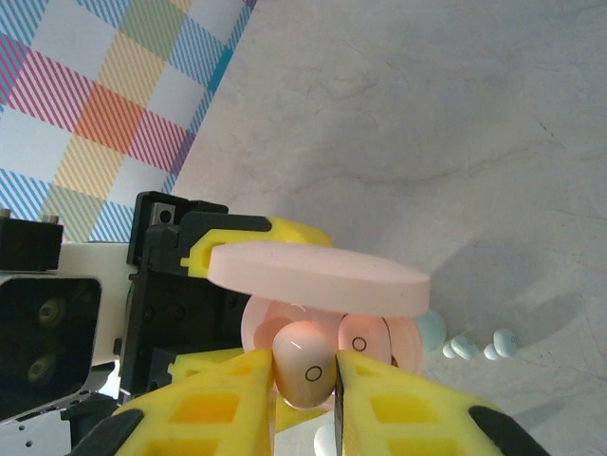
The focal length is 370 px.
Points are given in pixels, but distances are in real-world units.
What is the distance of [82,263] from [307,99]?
419 mm

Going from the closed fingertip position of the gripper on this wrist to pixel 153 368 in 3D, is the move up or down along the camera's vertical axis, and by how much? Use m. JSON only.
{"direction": "down", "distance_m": 0.020}

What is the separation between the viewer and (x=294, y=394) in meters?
0.085

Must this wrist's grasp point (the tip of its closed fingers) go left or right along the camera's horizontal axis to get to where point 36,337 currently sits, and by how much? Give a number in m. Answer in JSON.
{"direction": "left", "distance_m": 0.080}

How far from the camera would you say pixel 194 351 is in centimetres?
15.1

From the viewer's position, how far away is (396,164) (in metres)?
0.397

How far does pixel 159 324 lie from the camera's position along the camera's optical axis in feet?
0.512

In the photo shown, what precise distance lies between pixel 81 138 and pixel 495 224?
60.2 cm

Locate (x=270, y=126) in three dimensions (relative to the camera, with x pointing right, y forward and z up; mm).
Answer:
(-41, 540, 148)

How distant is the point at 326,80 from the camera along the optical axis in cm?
49.2

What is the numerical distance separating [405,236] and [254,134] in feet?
0.968

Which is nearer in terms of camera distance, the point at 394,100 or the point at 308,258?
the point at 308,258

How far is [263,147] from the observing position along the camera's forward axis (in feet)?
1.768

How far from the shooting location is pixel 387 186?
39.8 cm

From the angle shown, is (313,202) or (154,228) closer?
(154,228)

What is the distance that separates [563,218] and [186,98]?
61.9cm

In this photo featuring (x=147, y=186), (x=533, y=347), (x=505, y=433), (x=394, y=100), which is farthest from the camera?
(x=147, y=186)

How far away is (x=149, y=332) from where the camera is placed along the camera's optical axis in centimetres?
15.2

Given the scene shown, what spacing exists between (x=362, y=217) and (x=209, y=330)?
0.866 feet

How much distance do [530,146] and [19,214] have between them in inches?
26.88

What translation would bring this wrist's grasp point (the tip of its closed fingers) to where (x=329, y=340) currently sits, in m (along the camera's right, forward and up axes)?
(0.006, -0.004, 0.009)

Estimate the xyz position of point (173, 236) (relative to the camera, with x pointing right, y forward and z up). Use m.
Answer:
(-0.050, 0.149, -0.003)

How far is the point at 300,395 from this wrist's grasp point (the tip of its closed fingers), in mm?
9

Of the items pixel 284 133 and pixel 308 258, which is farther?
pixel 284 133

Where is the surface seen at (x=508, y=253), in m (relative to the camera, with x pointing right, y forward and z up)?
(0.176, 0.310, -0.020)

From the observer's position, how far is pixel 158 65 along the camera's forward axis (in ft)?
2.073

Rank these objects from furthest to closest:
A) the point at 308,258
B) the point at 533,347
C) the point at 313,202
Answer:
the point at 313,202, the point at 533,347, the point at 308,258
